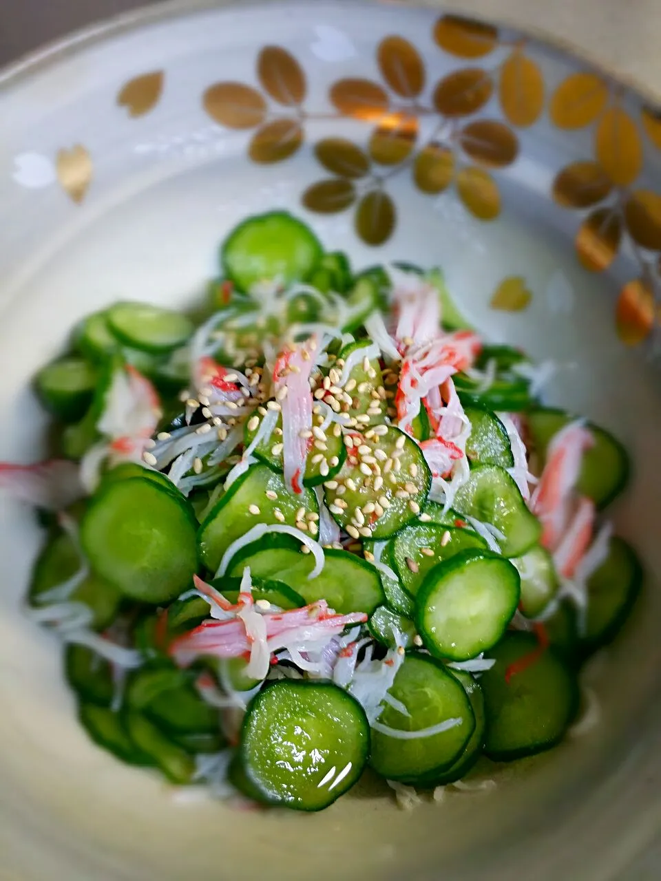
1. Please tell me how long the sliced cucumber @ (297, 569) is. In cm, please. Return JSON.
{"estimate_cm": 2.9}
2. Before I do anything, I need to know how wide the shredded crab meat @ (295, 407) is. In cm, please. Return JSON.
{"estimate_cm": 0.6}
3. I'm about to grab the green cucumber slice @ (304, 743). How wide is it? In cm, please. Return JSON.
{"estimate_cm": 2.5}
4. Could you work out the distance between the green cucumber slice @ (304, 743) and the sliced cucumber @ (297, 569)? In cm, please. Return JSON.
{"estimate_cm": 3.3}
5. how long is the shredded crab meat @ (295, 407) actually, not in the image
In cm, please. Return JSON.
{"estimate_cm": 3.0}
